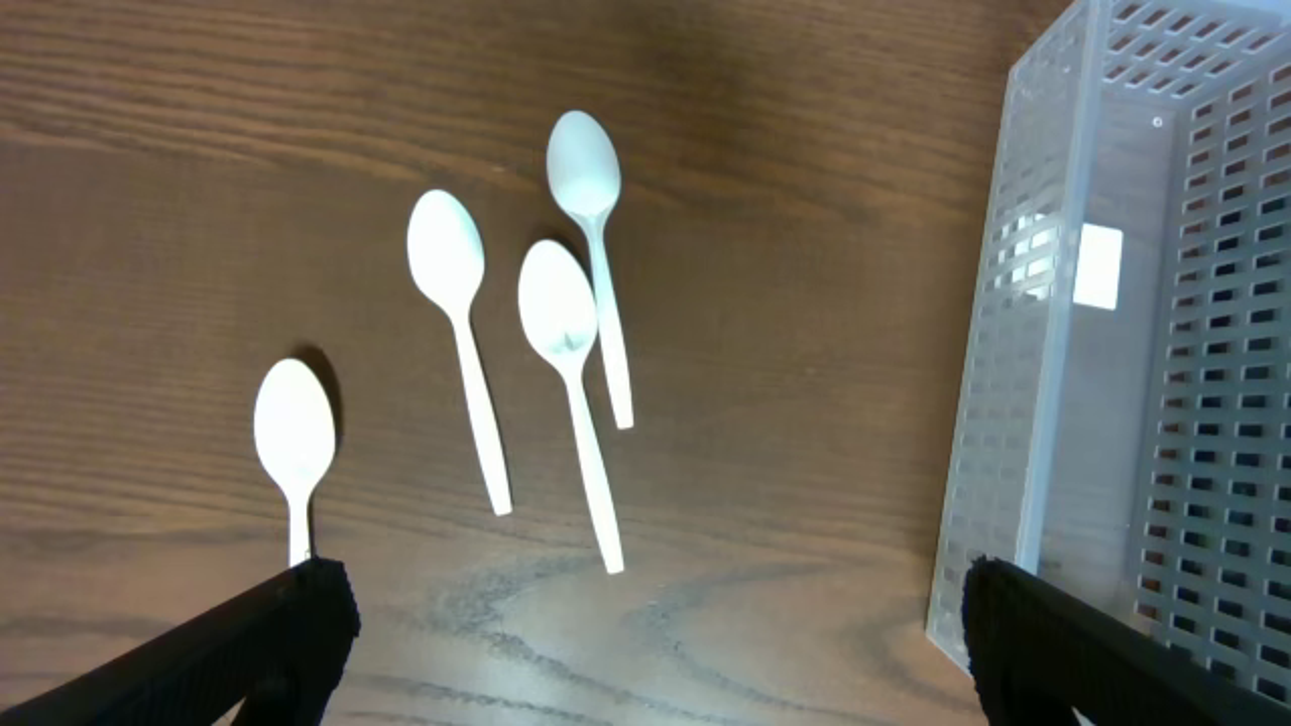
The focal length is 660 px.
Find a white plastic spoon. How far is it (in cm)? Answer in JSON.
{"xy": [585, 180], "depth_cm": 33.7}
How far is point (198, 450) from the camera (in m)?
0.320
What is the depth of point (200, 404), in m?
0.322
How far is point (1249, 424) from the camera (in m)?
0.294
